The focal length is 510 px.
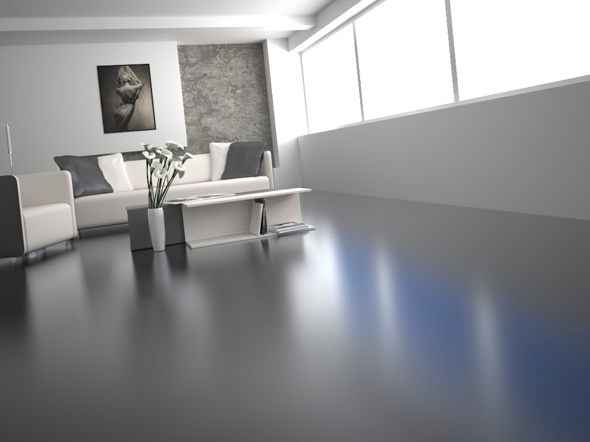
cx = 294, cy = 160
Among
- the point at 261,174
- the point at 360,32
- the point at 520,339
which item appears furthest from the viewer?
the point at 360,32

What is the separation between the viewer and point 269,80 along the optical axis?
8371mm

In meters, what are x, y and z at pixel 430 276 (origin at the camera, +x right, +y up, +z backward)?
(0.61, -0.52, -2.27)

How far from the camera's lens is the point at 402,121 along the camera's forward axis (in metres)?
5.22

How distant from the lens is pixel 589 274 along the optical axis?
206 centimetres

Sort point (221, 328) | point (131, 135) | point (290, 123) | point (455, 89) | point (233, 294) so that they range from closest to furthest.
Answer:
point (221, 328)
point (233, 294)
point (455, 89)
point (131, 135)
point (290, 123)

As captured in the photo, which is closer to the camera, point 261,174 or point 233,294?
point 233,294

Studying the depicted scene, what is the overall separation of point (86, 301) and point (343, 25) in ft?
17.3

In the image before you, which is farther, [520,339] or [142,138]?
[142,138]

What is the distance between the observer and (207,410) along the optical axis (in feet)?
4.12

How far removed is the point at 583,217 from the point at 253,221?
2.28 meters

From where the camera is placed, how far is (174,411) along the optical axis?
127 centimetres

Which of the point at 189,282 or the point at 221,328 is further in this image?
the point at 189,282

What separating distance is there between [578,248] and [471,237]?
0.63 metres

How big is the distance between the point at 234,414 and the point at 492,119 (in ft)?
11.0

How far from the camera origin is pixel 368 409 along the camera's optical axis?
1184 millimetres

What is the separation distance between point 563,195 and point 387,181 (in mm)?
2395

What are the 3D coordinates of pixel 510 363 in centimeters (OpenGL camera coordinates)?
(57, -54, -135)

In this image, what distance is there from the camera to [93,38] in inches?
283

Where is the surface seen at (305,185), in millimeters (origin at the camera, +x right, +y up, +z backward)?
(173, -405, -8254)

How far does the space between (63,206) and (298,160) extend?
4581 millimetres

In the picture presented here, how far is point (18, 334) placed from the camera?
6.65ft

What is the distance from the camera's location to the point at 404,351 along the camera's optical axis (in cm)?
149
